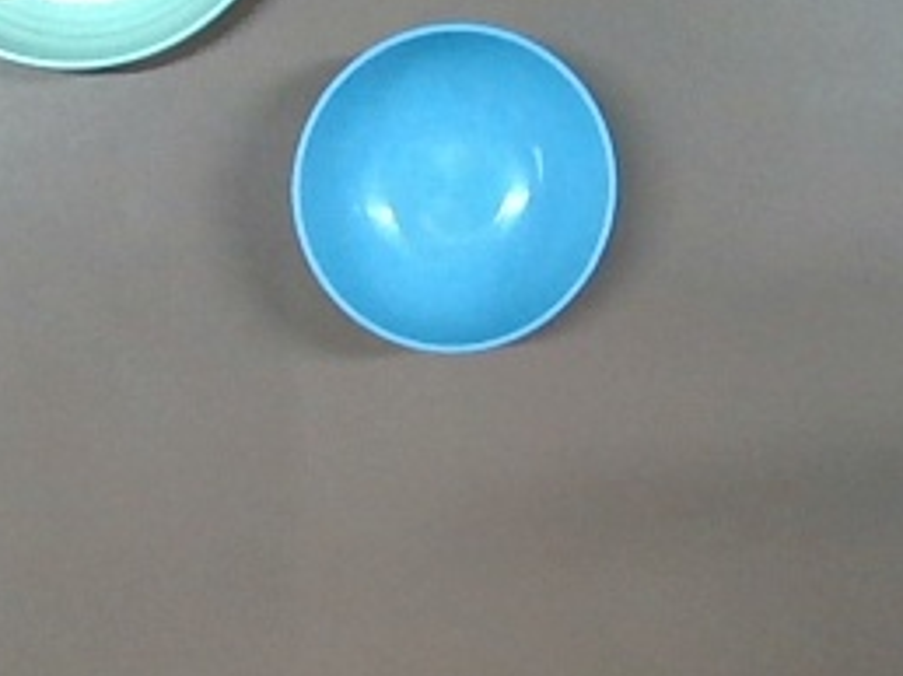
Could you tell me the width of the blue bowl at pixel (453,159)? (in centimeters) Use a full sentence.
The blue bowl at pixel (453,159) has a width of 13.5 centimeters.

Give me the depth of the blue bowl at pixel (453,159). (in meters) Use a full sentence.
From the lens, the blue bowl at pixel (453,159) is about 0.610 meters away.

